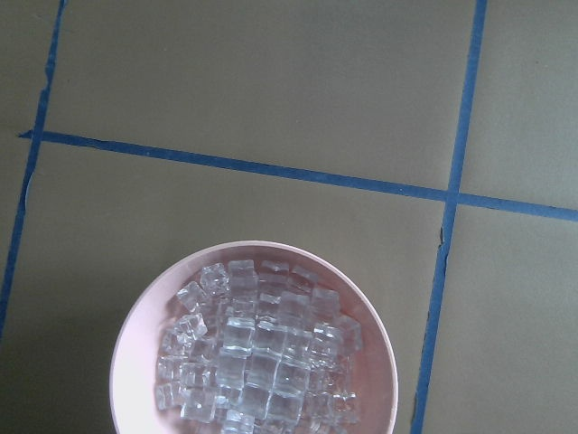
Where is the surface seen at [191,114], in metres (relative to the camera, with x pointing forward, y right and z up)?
(0.405, -0.096, 0.098)

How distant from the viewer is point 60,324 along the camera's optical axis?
403 mm

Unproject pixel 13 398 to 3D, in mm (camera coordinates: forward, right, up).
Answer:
(402, -269, -177)

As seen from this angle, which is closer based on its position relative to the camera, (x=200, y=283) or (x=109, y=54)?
(x=200, y=283)

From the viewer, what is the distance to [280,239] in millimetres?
394

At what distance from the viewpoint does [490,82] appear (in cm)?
38.7

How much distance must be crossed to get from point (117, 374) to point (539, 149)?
40.2 cm

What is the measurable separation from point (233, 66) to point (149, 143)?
110mm

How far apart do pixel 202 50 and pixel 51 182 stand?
19.7cm

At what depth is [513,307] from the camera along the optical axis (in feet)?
1.239

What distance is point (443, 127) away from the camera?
0.388 metres

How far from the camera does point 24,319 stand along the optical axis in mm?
406

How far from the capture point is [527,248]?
1.244ft

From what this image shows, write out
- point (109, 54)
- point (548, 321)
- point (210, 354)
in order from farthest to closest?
point (109, 54) → point (548, 321) → point (210, 354)

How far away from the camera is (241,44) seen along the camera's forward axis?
1.326 feet

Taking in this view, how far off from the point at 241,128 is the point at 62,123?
17.9cm

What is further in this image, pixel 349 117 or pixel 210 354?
pixel 349 117

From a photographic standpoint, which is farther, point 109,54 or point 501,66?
point 109,54

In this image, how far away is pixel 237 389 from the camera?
0.332m

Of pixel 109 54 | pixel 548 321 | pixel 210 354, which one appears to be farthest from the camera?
pixel 109 54

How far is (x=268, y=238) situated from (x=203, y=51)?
192mm

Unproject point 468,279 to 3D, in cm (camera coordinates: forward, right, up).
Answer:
(38.1, 16.3, -5.9)

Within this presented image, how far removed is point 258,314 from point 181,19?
0.961 ft
